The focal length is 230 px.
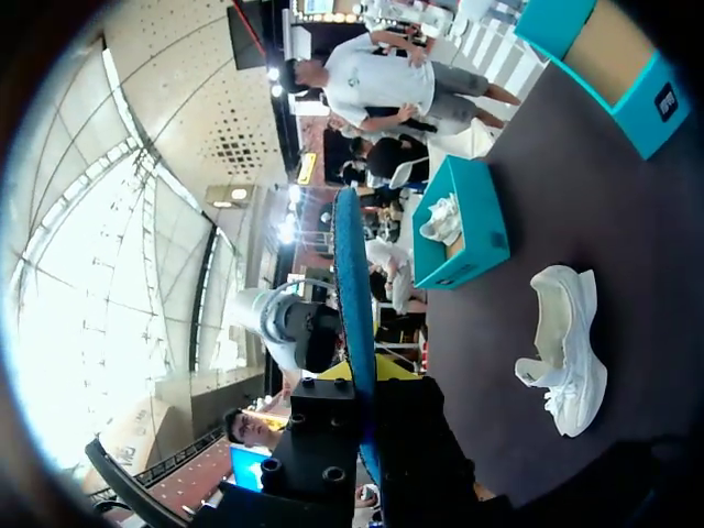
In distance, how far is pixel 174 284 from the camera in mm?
3988

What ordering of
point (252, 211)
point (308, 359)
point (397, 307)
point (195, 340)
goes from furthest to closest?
point (252, 211)
point (195, 340)
point (397, 307)
point (308, 359)

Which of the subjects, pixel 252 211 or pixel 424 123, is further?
pixel 252 211

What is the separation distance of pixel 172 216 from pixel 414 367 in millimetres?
5850

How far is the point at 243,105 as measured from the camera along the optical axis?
373.3 centimetres

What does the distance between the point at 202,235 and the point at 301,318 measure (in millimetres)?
6505

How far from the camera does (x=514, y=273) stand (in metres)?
0.478

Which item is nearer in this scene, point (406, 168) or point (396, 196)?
point (406, 168)

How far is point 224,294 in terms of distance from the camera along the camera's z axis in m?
5.806

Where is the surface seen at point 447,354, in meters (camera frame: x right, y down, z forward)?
(0.295, 0.315, 0.792)

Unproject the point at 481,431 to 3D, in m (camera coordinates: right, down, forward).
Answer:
(0.320, 0.455, 0.480)

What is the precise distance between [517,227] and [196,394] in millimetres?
6484

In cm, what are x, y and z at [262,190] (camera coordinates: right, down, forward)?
(-298.7, -225.5, 579.5)

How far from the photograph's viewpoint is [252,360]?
20.832 feet

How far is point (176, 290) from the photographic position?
4057mm

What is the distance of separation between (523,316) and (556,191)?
281 millimetres

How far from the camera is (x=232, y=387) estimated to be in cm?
512.5

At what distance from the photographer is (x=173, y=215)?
12.885ft

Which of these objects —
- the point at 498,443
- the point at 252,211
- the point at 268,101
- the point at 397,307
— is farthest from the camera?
the point at 252,211

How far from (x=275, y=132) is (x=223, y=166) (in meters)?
1.735

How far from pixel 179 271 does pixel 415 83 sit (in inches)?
230.95

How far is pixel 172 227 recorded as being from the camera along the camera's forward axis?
393.0 cm

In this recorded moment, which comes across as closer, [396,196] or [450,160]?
[450,160]
